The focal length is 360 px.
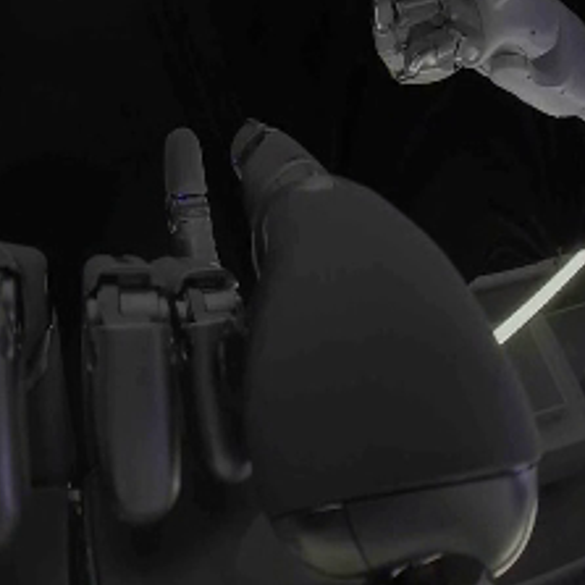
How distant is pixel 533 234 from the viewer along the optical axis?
127.1 cm

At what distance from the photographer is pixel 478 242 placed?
128.2 cm

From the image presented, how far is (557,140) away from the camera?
101.6 centimetres

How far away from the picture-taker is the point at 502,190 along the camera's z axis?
1146 mm
